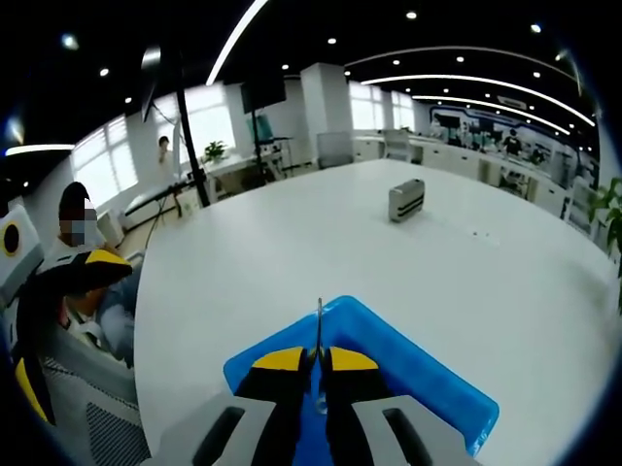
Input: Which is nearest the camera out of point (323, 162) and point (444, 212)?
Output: point (444, 212)
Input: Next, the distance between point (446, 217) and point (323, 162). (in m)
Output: 2.28m
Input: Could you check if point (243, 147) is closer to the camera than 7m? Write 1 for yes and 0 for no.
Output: 1
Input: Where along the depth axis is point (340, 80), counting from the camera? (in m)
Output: 3.01m
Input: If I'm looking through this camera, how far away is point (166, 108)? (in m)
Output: 2.40m
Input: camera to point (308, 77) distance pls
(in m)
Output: 2.98m
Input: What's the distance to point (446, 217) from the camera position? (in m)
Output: 0.38m
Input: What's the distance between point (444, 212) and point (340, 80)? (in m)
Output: 4.20m
